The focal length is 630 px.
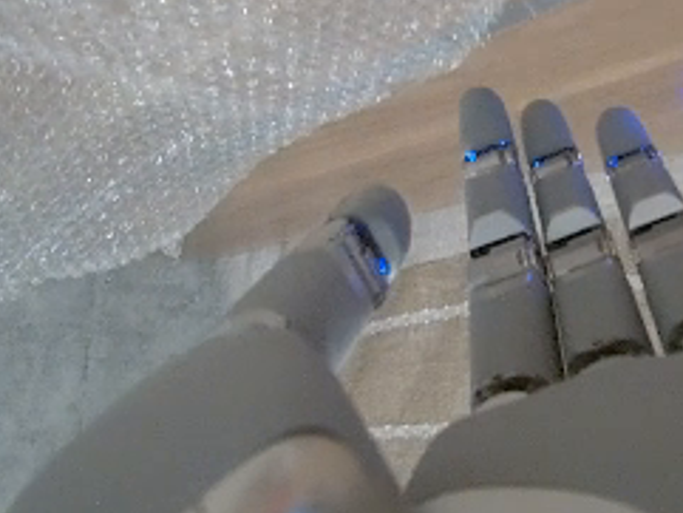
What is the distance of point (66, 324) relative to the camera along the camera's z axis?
0.995 meters

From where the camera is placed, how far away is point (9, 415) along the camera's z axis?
3.128 ft

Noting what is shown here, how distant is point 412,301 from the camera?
0.701 metres

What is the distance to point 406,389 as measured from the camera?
0.696 m
